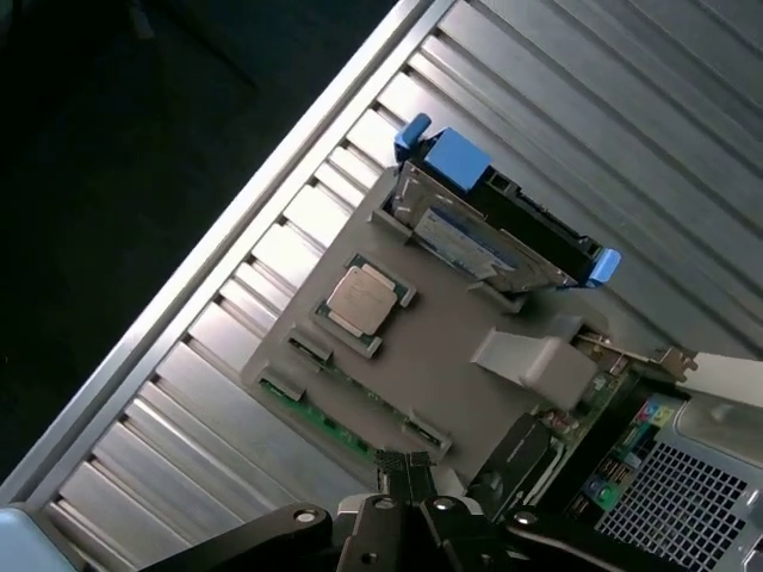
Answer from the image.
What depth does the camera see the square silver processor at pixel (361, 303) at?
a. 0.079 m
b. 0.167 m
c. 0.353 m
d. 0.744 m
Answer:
c
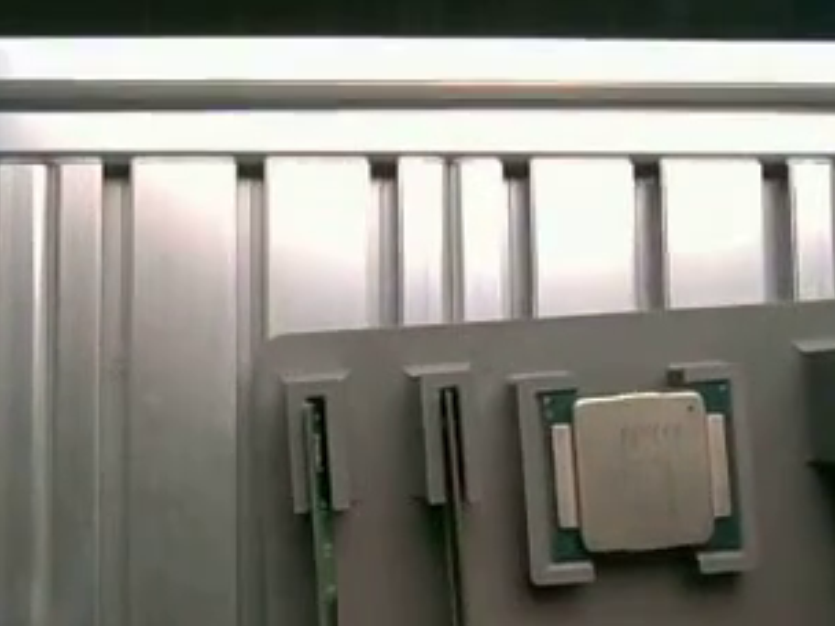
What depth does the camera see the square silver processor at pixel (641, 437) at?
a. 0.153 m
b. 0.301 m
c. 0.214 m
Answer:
b
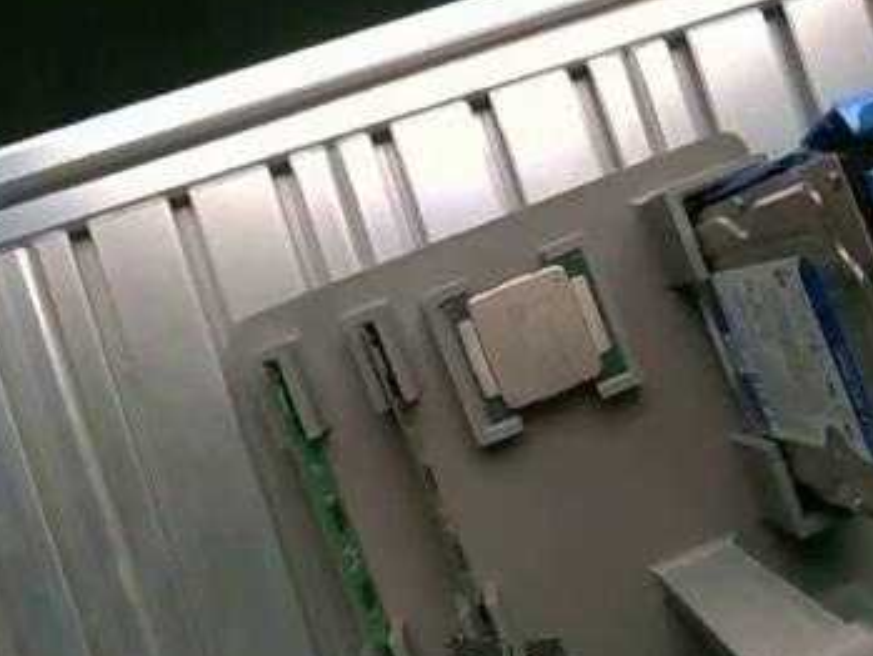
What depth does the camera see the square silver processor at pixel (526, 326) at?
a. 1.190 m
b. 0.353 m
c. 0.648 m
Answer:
b
